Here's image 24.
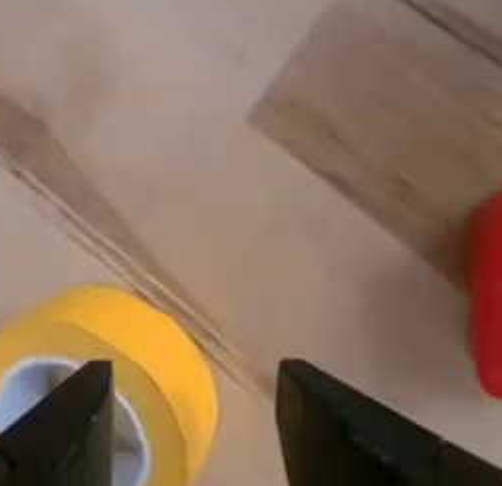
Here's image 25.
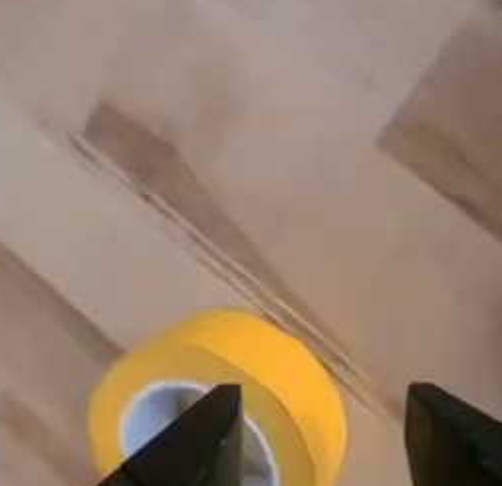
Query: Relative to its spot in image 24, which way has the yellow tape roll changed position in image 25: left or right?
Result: Right.
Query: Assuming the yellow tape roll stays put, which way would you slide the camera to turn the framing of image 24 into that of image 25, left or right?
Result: Left.
